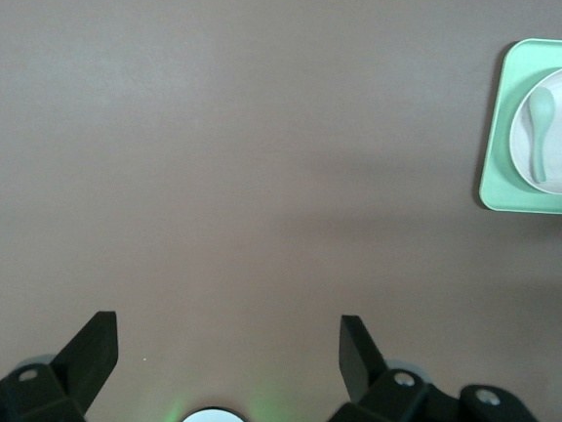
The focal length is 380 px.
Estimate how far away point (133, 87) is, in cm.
57.9
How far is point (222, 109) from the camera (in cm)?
58.7
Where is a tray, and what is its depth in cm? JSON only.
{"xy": [535, 58], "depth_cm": 57.1}
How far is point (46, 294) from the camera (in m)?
0.647
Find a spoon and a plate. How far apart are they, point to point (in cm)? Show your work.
Spoon: pixel (541, 102), depth ≈ 57.8 cm
Plate: pixel (521, 130), depth ≈ 58.9 cm
Difference across the image ≈ 4.7 cm
Depth difference = 58.9 - 57.8 = 1.1 cm
Straight-line distance = √(difference across the image² + depth difference²) = √(4.7² + 1.1²) = 4.8 cm
